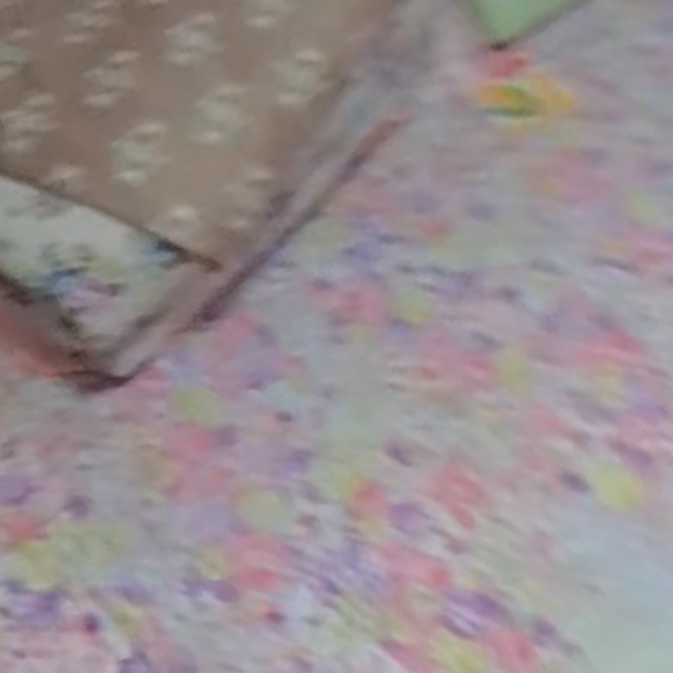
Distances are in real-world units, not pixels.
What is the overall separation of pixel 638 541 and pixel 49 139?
690 millimetres

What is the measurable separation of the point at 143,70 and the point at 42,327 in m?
0.287

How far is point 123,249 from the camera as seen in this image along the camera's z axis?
108.6 centimetres

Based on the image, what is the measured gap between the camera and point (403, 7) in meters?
1.260

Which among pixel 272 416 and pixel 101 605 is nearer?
pixel 101 605

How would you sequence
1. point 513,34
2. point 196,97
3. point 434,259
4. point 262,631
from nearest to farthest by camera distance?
point 262,631, point 196,97, point 434,259, point 513,34

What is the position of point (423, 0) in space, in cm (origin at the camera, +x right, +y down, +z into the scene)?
(9.8, -37.9, 128.7)

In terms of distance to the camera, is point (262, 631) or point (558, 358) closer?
point (262, 631)

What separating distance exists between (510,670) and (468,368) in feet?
1.112

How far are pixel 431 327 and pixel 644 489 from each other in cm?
28.9

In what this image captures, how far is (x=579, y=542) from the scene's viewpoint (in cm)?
109.3

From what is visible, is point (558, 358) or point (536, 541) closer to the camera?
point (536, 541)

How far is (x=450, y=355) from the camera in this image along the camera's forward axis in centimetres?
123.0

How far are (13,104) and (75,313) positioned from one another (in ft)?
0.717

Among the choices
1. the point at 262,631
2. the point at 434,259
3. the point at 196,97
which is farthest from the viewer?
the point at 434,259

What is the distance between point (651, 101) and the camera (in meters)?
1.458

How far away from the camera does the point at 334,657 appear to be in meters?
1.015

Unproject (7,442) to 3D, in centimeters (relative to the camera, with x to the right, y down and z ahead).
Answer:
(-33.9, 10.9, 115.5)

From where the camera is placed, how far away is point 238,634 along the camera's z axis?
1035 mm

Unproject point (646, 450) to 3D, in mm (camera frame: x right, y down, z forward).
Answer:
(314, 116, 1148)

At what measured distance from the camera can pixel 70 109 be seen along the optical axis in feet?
3.629

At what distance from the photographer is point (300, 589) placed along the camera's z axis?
105.7 cm

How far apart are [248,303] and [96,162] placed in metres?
0.252
